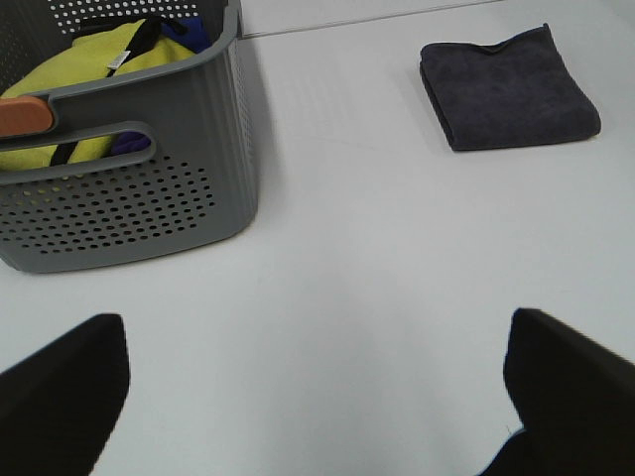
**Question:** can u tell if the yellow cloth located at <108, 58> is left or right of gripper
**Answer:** Relative to the gripper, the yellow cloth located at <108, 58> is on the left.

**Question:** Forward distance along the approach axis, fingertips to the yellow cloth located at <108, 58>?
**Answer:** The along-axis distance from the fingertips to the yellow cloth located at <108, 58> works out to 0.391 m.

